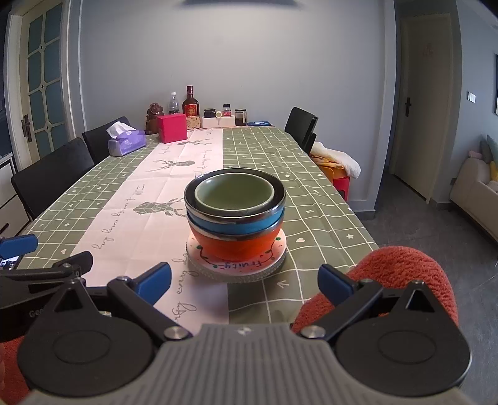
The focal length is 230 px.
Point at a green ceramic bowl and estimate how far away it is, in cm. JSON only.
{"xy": [223, 194], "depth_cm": 32.4}
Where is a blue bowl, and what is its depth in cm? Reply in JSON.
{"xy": [258, 225], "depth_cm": 25.9}
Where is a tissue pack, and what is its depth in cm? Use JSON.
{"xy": [128, 141], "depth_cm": 87.0}
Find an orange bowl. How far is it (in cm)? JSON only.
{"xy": [230, 250], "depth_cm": 27.7}
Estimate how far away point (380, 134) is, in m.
1.422
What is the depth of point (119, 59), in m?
1.068
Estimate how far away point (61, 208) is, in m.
0.489
